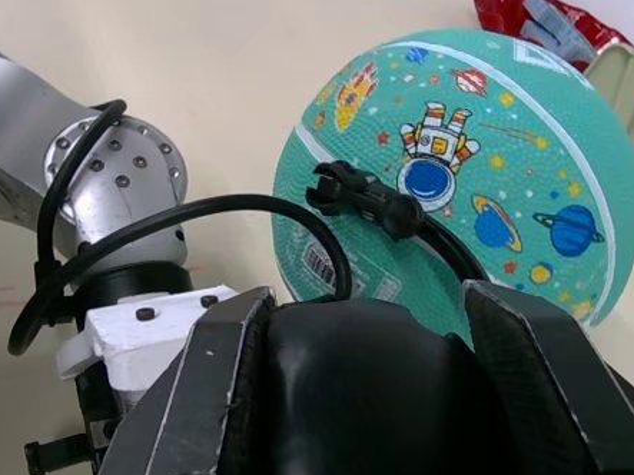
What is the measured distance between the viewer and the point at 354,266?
0.209m

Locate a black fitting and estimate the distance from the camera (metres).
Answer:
[364, 199], 0.189 metres

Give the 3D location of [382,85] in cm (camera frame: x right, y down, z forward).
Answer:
(2.7, -6.1, 23.0)

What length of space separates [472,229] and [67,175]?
0.517 feet

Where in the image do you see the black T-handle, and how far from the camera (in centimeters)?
(374, 458), 6.9 centimeters

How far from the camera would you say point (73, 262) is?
19.9 centimetres

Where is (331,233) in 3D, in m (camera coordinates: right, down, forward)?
(0.006, -0.001, 0.203)

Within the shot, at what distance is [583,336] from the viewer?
0.071 metres

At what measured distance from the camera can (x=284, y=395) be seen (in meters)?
0.074

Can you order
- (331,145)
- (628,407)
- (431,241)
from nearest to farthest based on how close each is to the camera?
(628,407) → (431,241) → (331,145)

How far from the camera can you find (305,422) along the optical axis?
71 millimetres

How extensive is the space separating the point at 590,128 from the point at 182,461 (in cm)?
20.7

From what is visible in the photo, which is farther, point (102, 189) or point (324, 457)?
point (102, 189)

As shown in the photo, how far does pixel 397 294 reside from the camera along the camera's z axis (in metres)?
0.204

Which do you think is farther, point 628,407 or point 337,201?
point 337,201

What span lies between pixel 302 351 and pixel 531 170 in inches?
6.10

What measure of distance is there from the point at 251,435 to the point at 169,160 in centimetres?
19.2

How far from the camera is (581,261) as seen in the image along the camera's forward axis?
212 mm

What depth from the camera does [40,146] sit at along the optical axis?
0.229 m
